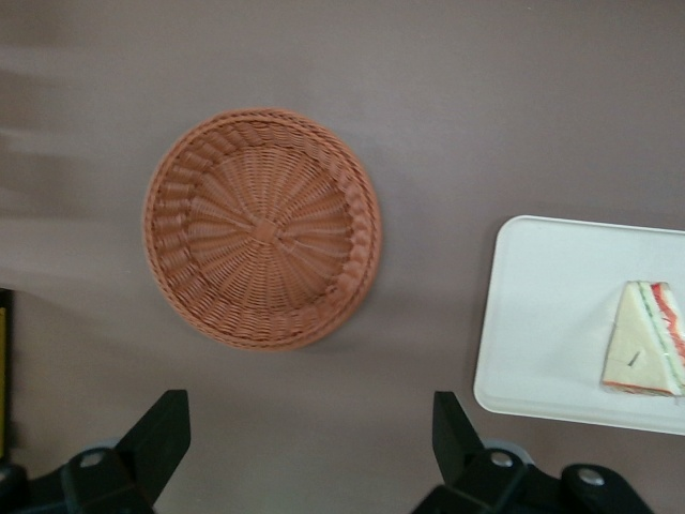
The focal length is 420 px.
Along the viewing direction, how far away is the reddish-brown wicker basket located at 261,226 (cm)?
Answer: approximately 54.0 centimetres
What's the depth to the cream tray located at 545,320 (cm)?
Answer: approximately 54.6 centimetres
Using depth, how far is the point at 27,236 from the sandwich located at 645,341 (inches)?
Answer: approximately 32.3 inches
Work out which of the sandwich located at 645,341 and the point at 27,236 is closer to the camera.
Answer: the sandwich located at 645,341
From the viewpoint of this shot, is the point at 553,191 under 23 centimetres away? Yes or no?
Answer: no
